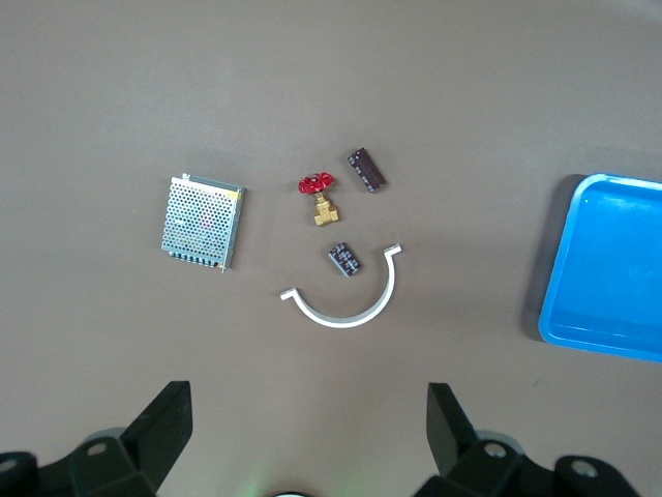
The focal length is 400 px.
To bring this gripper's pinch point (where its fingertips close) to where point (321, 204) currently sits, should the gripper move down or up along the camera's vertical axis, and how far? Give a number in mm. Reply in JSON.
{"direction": "up", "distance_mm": 133}

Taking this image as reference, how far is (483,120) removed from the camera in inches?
23.06

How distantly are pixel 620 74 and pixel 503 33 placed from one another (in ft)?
0.583

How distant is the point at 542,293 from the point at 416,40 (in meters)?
0.428

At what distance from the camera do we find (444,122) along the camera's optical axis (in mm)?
588

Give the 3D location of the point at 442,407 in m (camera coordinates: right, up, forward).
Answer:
(0.035, -0.050, 0.129)

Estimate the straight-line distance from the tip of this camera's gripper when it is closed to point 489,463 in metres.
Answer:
0.082

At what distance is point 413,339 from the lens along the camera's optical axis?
0.650 m

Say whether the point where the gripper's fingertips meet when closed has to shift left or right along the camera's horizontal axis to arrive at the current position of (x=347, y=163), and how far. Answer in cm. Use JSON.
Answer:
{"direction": "right", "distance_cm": 2.9}

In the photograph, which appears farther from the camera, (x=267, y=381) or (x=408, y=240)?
(x=267, y=381)

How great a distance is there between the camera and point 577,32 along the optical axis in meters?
0.560

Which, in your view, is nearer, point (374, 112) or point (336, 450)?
point (374, 112)

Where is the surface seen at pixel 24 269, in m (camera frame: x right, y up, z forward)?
(-0.507, -0.028, 0.649)

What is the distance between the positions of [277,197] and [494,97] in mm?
352

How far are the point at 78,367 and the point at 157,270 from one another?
0.749 feet

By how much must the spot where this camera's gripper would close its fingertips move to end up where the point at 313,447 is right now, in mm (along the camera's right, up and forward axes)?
(-25, -275, 527)

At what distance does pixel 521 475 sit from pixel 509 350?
0.609 metres

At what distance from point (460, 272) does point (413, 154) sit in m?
0.197

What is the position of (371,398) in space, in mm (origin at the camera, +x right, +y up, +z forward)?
(63, -244, 671)

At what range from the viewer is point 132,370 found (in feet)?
2.219

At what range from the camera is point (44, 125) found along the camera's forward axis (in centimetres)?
60.7

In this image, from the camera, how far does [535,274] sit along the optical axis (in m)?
0.625

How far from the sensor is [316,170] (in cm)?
60.7

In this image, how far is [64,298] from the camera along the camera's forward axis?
656 millimetres

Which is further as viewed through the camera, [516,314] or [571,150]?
[516,314]
